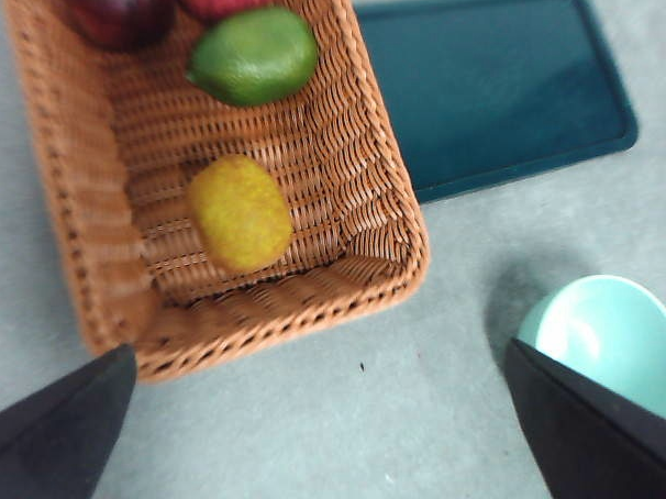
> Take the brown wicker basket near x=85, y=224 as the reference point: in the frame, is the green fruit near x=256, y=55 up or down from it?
up
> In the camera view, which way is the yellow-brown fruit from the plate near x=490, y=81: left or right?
left
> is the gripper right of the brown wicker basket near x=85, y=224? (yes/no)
yes
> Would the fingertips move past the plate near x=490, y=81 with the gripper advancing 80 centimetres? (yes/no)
yes
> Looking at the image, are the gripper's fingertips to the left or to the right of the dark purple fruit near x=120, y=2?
right
